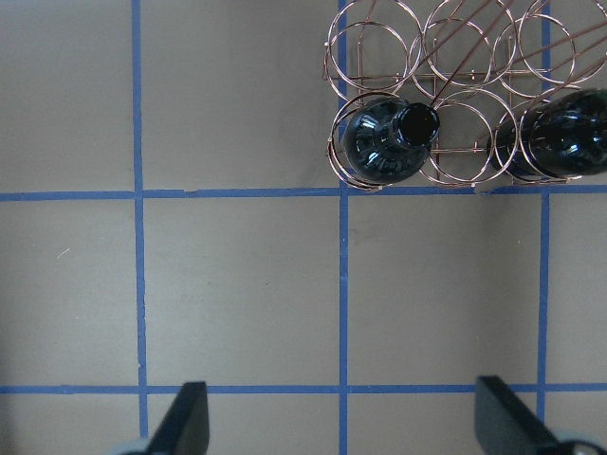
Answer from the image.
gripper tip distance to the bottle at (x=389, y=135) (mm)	184
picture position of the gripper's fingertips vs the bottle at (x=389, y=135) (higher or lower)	lower
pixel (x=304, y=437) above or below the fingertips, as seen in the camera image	below
